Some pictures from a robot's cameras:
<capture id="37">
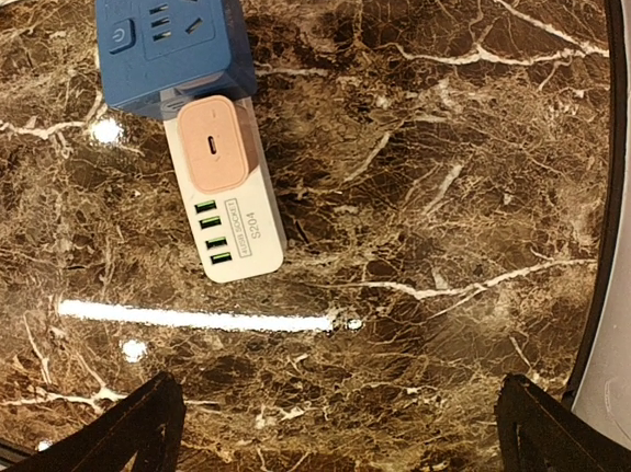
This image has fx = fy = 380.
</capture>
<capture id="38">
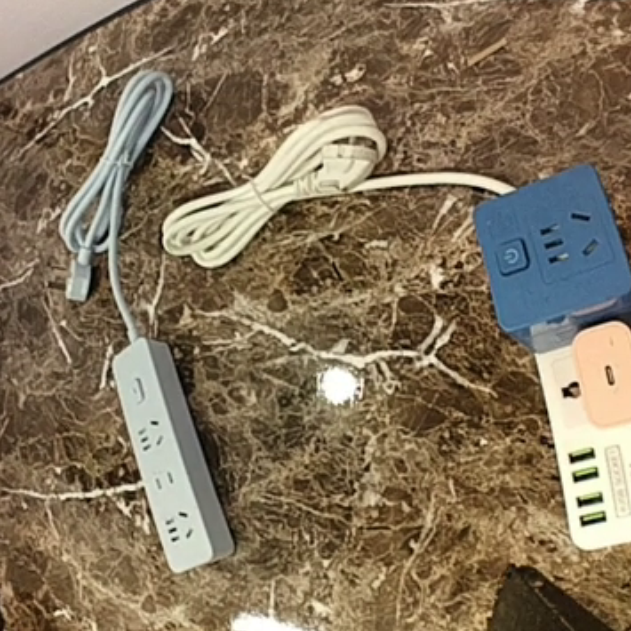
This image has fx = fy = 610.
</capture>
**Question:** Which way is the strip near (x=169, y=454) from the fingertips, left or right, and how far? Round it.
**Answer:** 6cm to the left.

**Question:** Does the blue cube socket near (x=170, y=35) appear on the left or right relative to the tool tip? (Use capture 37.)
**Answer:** Left.

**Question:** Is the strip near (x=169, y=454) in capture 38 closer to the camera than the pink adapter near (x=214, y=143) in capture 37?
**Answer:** No.

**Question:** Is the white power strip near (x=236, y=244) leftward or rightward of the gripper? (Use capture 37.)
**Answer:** Left.

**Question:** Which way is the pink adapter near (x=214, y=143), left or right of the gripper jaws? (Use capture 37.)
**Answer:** Left.

